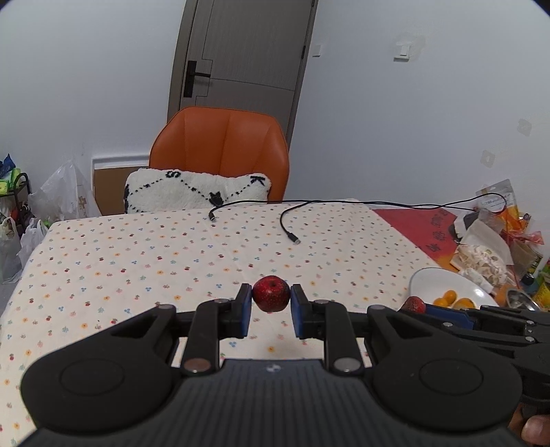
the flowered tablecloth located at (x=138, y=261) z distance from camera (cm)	31.8
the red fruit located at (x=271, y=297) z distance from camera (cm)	15.2
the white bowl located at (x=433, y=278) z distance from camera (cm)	34.9
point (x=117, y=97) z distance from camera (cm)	116.0
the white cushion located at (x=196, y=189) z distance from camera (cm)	76.8
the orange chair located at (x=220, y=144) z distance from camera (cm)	86.2
